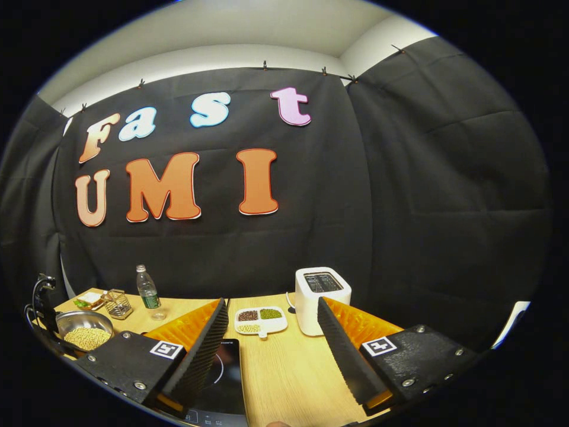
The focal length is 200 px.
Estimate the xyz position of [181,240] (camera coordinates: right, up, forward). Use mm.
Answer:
(-420, -124, 690)

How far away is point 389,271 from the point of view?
750mm

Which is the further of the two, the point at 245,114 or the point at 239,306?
the point at 245,114

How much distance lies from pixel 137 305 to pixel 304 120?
1.21m

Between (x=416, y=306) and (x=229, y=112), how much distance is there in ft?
4.25

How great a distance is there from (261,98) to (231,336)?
3.629 ft

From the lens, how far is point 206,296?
0.70 meters

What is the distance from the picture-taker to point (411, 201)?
2.228 feet

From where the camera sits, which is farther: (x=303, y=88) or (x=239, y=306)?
(x=303, y=88)

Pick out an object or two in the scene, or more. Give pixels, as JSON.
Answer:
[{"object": "counter", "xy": [286, 367]}, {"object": "cooktop", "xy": [227, 385]}, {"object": "toaster", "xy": [322, 296]}]

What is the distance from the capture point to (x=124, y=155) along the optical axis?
625mm

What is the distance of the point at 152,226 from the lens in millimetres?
663

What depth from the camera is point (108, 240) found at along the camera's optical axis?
1.962 ft

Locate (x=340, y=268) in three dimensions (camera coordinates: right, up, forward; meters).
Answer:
(0.267, -0.289, 0.838)

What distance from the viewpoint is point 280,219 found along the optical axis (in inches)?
30.96

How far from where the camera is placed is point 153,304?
431mm

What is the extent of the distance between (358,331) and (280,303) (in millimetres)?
572
